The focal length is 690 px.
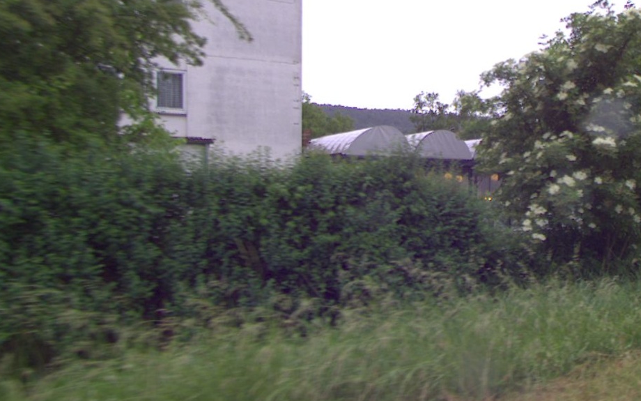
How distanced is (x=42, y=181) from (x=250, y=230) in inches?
82.1

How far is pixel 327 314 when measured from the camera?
7114 mm

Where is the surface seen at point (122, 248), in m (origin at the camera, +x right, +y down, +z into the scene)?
(-1.72, 0.41, 6.43)

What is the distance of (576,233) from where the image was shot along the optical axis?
10.1 meters

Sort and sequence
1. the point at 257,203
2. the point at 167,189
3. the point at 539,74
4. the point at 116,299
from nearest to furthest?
the point at 116,299
the point at 167,189
the point at 257,203
the point at 539,74

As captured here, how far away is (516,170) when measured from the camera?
1035 cm

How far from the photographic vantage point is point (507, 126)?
10529mm

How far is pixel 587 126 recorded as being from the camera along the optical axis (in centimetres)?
909

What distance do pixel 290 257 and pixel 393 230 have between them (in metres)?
1.35

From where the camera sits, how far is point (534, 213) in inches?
357

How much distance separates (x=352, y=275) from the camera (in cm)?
774

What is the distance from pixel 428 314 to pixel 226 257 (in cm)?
208

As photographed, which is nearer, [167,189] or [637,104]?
[167,189]

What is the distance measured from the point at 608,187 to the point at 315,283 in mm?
4216

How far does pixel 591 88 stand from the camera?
975cm

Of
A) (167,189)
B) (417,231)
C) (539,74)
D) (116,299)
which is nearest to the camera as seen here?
(116,299)

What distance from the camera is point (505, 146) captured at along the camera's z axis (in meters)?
11.0

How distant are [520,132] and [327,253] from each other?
4.45 metres

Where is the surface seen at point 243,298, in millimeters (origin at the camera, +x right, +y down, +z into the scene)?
(-730, 922, 6928)

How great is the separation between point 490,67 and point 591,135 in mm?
1874

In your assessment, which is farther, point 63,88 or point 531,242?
point 531,242

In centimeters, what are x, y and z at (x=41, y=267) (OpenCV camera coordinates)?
(-223, 52, 599)

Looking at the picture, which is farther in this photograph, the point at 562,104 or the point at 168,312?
the point at 562,104
